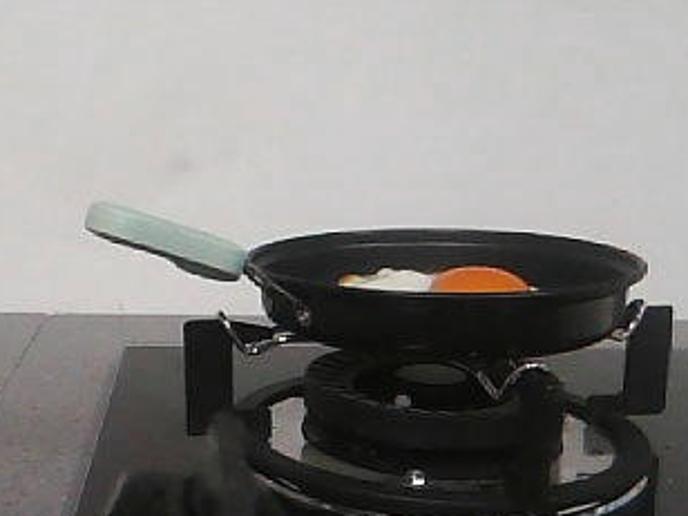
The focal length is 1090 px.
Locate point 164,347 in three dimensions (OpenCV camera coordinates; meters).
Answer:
(-0.108, 0.054, 0.655)

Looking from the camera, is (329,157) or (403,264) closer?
(403,264)

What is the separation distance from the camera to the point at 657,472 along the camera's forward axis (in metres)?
0.481

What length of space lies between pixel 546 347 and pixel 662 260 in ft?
1.292

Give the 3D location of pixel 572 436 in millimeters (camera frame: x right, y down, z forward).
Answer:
(98, 78, 492)

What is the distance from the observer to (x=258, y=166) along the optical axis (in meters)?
0.732

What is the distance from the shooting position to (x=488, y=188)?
754 mm

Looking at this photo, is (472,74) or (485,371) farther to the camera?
(472,74)

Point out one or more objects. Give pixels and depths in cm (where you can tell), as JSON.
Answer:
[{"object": "fried egg", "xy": [445, 282]}, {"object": "pale green handle", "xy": [161, 237], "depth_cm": 39.4}]

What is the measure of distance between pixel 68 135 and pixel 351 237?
10.17 inches

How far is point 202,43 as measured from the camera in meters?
0.710

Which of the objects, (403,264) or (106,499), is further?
(403,264)

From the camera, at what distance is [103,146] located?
2.353 feet

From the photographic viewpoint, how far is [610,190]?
764 millimetres

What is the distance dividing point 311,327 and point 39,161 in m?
0.358

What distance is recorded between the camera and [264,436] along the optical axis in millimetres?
465

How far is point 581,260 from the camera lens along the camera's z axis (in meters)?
0.509

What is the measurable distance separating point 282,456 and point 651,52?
1.414 ft
